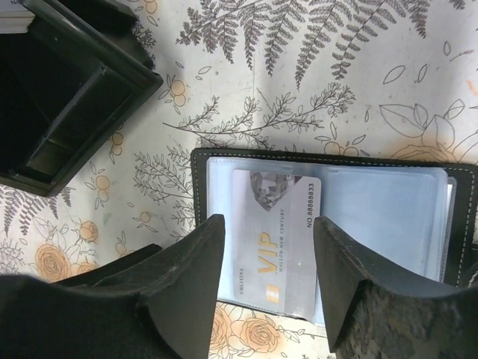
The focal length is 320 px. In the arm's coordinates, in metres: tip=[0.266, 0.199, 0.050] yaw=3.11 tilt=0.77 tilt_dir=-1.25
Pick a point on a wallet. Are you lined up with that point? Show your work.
Wallet: pixel (385, 202)
Going straight down, the gripper lands at: (291, 204)
Error right in the image ≈ 0.051 m
Error up in the image ≈ 0.005 m
Image right, in the arm's axes = (cos(yaw), sin(yaw)) = (cos(3.11), sin(3.11)) = (-1.000, 0.032)
Image up, in the arm's axes = (-sin(yaw), cos(yaw)) = (-0.032, -1.000)
Move = error right × image right + error up × image up = 0.051 × (-1.000, 0.032) + 0.005 × (-0.032, -1.000) = (-0.051, -0.003) m
New position = tip + move = (0.266, 0.199) + (-0.051, -0.003) = (0.215, 0.196) m
Length of the move = √((-0.051)² + (-0.003)²) = 0.051 m
Lined up (within 0.02 m)? 0.051 ≥ 0.02, so no
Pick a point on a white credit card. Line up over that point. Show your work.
White credit card: pixel (275, 198)
Going straight down, the gripper lands at: (291, 204)
Error right in the image ≈ -0.010 m
Error up in the image ≈ 0.003 m
Image right, in the arm's axes = (cos(yaw), sin(yaw)) = (cos(3.11), sin(3.11)) = (-1.000, 0.032)
Image up, in the arm's axes = (-sin(yaw), cos(yaw)) = (-0.032, -1.000)
Move = error right × image right + error up × image up = -0.010 × (-1.000, 0.032) + 0.003 × (-0.032, -1.000) = (0.010, -0.003) m
New position = tip + move = (0.266, 0.199) + (0.010, -0.003) = (0.276, 0.196) m
Length of the move = √(0.010² + (-0.003)²) = 0.010 m
Already lined up (within 0.02 m)? 0.010 < 0.02, so yes
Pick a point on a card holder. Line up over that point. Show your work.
Card holder: pixel (468, 261)
Going straight down, the gripper lands at: (291, 204)
Error right in the image ≈ 0.094 m
Error up in the image ≈ -0.026 m
Image right, in the arm's axes = (cos(yaw), sin(yaw)) = (cos(3.11), sin(3.11)) = (-1.000, 0.032)
Image up, in the arm's axes = (-sin(yaw), cos(yaw)) = (-0.032, -1.000)
Move = error right × image right + error up × image up = 0.094 × (-1.000, 0.032) + (-0.026) × (-0.032, -1.000) = (-0.093, 0.029) m
New position = tip + move = (0.266, 0.199) + (-0.093, 0.029) = (0.173, 0.228) m
Length of the move = √((-0.093)² + 0.029²) = 0.097 m
Already lined up (within 0.02 m)? 0.097 ≥ 0.02, so no
